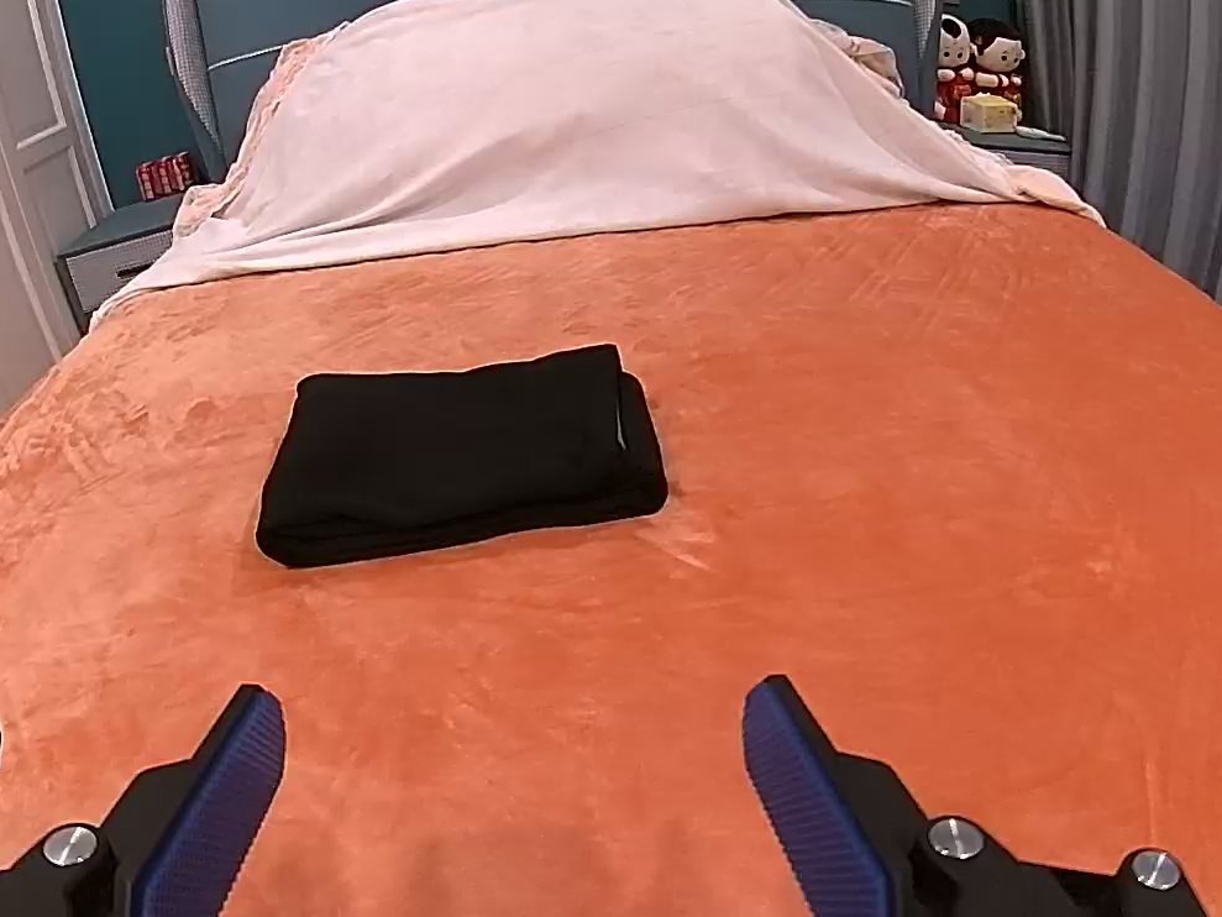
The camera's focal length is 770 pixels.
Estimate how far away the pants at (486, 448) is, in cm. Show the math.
True size ~ 31.9 cm
Edge pixels: (267, 478), (654, 426)
Size in the image = sqrt((654 - 267)**2 + (478 - 426)**2) = 390 px
Distance from the camera = focal length * true size / size in the image = 770 * 31.9 / 390 = 63.0 cm
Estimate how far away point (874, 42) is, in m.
1.38
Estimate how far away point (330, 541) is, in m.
0.56
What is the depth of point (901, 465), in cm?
55.8
